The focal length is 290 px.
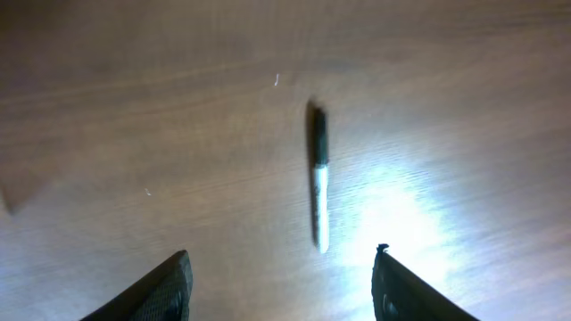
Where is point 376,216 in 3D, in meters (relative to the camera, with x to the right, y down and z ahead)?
(0.091, 0.055, 0.281)

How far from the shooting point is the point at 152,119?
0.23 meters

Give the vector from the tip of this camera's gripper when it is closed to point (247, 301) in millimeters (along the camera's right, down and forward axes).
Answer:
(-35, 106, 189)

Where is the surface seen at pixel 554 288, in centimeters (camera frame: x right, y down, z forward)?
(32.3, 15.3, 34.2)

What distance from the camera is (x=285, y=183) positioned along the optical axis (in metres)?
0.26

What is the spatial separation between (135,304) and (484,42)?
0.31 metres

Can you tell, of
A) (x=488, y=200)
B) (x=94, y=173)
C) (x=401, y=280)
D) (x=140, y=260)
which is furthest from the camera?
(x=488, y=200)

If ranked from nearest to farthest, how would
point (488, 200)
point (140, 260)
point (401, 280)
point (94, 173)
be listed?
point (401, 280), point (94, 173), point (140, 260), point (488, 200)

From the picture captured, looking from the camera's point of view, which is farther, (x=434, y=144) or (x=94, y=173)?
(x=434, y=144)

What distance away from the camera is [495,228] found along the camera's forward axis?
307 mm

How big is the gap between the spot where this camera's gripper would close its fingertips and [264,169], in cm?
16.0

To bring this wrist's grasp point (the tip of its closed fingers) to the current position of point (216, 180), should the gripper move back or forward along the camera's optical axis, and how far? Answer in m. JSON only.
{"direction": "forward", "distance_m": 0.153}

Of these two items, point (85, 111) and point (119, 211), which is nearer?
point (85, 111)

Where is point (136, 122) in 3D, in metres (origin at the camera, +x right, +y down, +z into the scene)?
(-0.115, -0.029, 0.227)

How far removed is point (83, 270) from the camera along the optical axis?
0.824 ft

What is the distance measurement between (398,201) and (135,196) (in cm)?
23.9

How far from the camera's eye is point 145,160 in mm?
235

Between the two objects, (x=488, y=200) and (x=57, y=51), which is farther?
(x=488, y=200)

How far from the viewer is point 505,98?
269 mm

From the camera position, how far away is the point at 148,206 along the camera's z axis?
0.24 meters

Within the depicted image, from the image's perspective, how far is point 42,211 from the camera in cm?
23.3

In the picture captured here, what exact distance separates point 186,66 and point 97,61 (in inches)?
2.51

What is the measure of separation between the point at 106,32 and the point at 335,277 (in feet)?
0.95

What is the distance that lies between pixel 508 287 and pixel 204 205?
35.5cm

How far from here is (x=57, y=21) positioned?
0.20m

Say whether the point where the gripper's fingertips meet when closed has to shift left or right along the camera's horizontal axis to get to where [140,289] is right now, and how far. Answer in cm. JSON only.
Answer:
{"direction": "left", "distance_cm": 3.3}

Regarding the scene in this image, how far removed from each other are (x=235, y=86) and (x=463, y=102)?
0.21 meters
